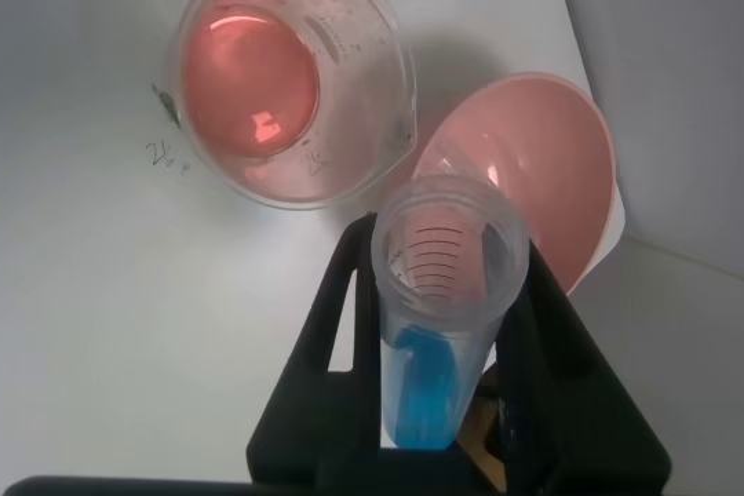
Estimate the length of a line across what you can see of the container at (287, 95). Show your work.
Actual size: about 13.2 cm
Edges: (177, 104), (414, 104)
Size in the image = 414 - 177 = 237 px
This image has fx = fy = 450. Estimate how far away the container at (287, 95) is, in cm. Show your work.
Distance = focal length * actual size / size in the image = 450 * 13.2 / 237 = 25.1 cm
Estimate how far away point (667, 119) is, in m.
0.303
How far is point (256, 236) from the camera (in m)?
0.257
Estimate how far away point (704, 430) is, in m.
0.395
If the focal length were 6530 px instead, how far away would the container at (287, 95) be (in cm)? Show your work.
Distance = focal length * actual size / size in the image = 6530 * 13.2 / 237 = 363.7 cm
